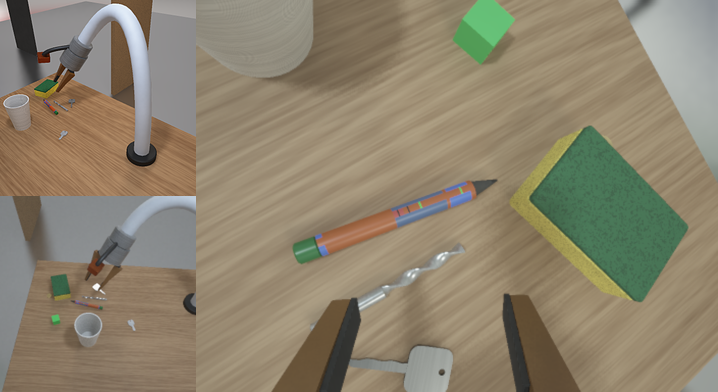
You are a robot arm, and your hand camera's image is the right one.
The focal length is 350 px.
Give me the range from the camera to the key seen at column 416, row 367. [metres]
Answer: approximately 0.202 metres
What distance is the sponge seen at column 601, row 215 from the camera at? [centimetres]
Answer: approximately 20.6 centimetres
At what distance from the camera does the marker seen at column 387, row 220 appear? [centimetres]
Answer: approximately 19.6 centimetres
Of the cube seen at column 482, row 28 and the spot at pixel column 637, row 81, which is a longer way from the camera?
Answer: the spot at pixel column 637, row 81
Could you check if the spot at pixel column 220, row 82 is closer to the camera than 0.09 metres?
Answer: no
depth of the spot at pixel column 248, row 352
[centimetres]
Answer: approximately 18.4 centimetres
